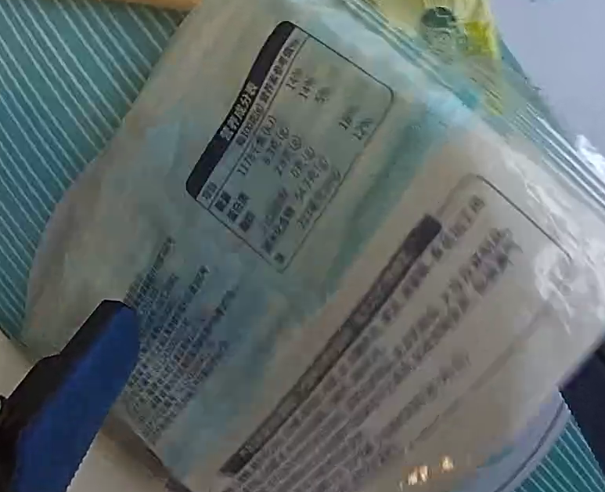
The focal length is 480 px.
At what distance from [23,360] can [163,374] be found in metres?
0.066

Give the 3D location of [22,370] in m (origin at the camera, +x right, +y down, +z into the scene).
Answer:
(-0.092, 0.044, 0.137)

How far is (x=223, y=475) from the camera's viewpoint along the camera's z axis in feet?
0.378

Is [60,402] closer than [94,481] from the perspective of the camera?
Yes

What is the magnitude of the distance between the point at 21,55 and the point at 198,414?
0.116 m

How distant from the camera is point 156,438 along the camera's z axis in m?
0.122

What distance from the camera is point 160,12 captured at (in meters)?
0.122

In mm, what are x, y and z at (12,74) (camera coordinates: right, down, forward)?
(-92, -49, 124)

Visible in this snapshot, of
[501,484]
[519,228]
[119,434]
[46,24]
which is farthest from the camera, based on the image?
[501,484]

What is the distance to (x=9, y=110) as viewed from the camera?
0.127m

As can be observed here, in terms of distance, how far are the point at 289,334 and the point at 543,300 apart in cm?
4.9

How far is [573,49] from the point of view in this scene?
0.130 meters

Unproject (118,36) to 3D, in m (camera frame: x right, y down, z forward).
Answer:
(-0.055, -0.059, 0.123)

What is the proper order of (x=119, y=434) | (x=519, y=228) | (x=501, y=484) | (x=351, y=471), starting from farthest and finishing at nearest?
(x=501, y=484), (x=119, y=434), (x=351, y=471), (x=519, y=228)

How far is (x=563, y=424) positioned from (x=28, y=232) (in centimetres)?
21.1

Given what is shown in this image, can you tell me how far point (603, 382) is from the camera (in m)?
0.080

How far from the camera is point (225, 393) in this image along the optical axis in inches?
4.23

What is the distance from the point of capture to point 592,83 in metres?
0.133

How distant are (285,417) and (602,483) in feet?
0.621

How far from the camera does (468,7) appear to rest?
111 millimetres

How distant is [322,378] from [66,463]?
0.178 feet

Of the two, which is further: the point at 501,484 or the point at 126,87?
the point at 501,484

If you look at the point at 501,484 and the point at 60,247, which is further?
the point at 501,484
